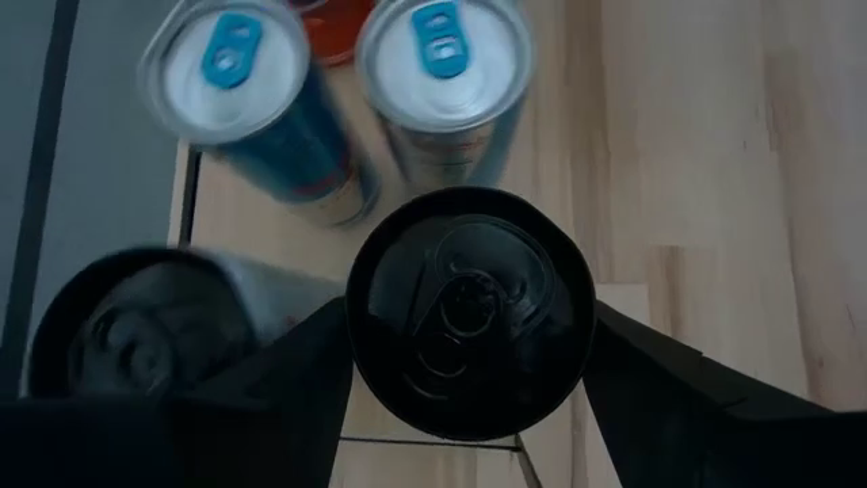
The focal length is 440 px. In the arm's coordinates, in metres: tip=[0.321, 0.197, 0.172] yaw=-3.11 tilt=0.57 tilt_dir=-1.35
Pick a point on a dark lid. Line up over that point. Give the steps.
Dark lid: at (466, 305)
Where the gripper would land: (477, 324)
Gap right in the picture ≈ -0.002 m
Gap up in the picture ≈ 0.003 m
Picture right, in the arm's axes = (cos(yaw), sin(yaw)) = (cos(-3.11), sin(-3.11)) = (-1.000, -0.032)
Picture up, in the arm's axes = (-sin(yaw), cos(yaw)) = (0.032, -1.000)
Move = gap right × picture right + gap up × picture up = -0.002 × (-1.000, -0.032) + 0.003 × (0.032, -1.000) = (0.002, -0.003) m
Target = tip + move = (0.321, 0.197) + (0.002, -0.003) = (0.323, 0.194) m
Distance to move = √(0.002² + (-0.003)²) = 0.004 m
Lined up already (within 0.02 m)? 0.004 < 0.02, so yes
